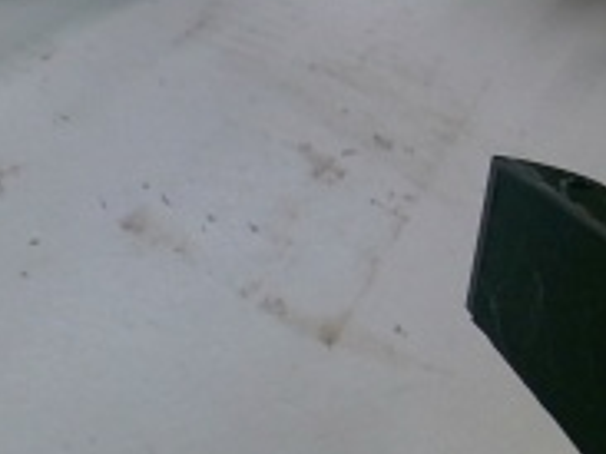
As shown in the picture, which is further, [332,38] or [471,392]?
[332,38]

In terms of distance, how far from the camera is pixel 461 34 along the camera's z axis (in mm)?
361

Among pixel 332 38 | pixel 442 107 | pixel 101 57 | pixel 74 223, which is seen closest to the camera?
pixel 74 223

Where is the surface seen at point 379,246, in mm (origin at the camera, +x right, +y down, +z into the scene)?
(23, 6, 245)

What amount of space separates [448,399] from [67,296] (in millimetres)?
109

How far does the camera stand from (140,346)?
0.195 metres

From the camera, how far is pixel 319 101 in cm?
29.7

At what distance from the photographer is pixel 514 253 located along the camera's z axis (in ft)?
0.360

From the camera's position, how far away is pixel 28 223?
214 mm

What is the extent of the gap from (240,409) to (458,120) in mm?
168

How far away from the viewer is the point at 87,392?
181 millimetres

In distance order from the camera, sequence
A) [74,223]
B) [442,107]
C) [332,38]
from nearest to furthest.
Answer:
[74,223] → [442,107] → [332,38]

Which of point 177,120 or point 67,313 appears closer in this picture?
point 67,313

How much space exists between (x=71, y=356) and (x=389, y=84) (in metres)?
0.188

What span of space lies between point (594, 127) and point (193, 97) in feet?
0.545

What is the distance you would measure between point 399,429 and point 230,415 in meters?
0.044

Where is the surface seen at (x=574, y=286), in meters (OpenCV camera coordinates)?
(0.032, 0.007, 0.097)

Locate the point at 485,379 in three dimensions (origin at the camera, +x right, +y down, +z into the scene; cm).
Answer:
(4.9, 4.2, 21.8)

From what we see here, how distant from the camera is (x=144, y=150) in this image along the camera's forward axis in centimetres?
25.1

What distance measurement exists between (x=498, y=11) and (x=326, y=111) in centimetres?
14.4

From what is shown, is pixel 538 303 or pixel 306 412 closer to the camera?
pixel 538 303

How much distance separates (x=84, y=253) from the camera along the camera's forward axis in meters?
0.212

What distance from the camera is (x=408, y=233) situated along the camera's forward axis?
0.830 feet
